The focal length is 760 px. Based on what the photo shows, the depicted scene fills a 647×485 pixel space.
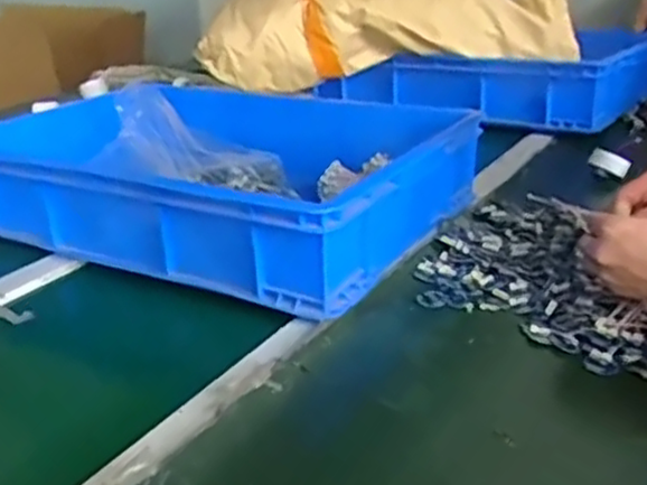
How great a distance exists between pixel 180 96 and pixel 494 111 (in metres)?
0.54

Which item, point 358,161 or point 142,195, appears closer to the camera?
point 142,195

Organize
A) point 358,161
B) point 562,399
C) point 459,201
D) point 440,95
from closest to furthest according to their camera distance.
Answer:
point 562,399
point 459,201
point 358,161
point 440,95

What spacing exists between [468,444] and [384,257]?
0.965ft

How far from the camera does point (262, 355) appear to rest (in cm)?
66.0

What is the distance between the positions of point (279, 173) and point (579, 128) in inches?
21.28

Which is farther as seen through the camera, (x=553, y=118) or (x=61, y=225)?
(x=553, y=118)

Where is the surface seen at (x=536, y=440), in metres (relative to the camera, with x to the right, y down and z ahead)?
(0.159, 0.148, 0.578)

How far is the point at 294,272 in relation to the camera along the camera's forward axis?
72.3cm

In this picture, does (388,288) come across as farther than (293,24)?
No

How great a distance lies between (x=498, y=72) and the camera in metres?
1.33

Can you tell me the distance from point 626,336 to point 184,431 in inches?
15.65

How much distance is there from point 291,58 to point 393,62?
0.639ft

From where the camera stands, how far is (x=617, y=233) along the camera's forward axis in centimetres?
67.3

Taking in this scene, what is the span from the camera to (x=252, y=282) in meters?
0.75

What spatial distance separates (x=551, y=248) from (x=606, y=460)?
349 mm

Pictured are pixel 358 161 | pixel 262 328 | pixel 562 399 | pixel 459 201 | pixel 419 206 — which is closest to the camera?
pixel 562 399

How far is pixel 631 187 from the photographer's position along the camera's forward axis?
786 mm

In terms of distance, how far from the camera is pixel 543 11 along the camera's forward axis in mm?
1378

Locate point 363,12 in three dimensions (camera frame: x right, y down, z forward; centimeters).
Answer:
(6.9, -40.1, 133.7)

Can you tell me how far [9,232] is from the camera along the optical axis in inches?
36.70

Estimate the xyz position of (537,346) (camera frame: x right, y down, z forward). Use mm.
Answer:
(194, 94, 701)

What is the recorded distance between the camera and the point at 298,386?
2.046 ft
